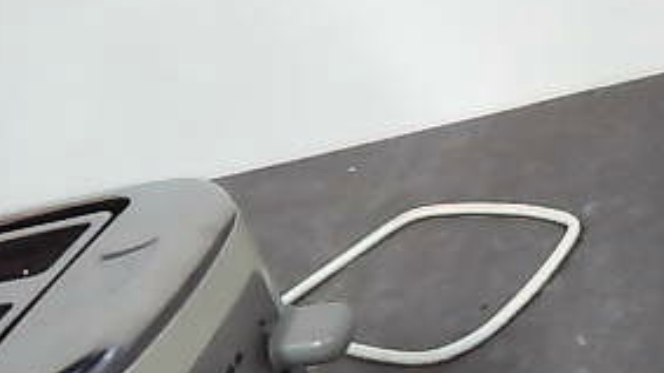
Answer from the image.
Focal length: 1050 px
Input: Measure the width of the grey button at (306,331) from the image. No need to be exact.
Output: 0.03 meters
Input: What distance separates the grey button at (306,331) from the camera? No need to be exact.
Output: 0.37 meters
